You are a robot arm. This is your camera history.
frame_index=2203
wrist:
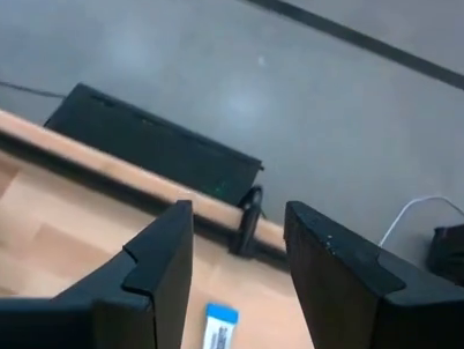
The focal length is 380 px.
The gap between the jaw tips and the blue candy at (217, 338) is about 30.6 cm.
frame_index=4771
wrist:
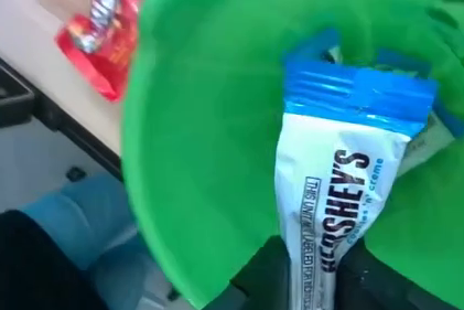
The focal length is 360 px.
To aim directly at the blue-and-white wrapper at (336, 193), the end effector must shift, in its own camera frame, up.
